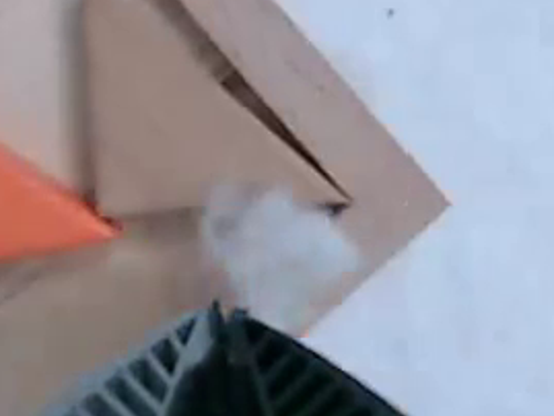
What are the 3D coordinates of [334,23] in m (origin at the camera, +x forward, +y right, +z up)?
(0.136, 0.009, 0.027)

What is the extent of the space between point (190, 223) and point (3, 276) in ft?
0.09

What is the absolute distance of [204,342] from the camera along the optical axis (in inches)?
4.70

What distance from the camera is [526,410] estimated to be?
0.466 ft

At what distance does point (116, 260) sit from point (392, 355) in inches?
1.72

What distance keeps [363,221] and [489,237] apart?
1.9 centimetres

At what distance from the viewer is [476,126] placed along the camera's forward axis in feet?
0.45

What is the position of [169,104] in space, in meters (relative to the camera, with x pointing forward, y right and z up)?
(0.136, -0.016, 0.015)

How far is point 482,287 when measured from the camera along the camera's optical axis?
0.14 m

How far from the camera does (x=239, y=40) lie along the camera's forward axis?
136 mm

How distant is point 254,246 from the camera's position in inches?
5.40

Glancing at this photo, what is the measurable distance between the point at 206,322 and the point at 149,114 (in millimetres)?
32

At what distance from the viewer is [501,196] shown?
0.457 feet

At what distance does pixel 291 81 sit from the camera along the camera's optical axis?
13.6 centimetres

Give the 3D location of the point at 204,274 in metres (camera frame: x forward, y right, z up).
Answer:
(0.138, -0.011, -0.010)

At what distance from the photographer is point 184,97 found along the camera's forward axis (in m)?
0.14

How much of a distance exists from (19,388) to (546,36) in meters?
0.09

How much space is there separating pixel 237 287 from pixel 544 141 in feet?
0.17
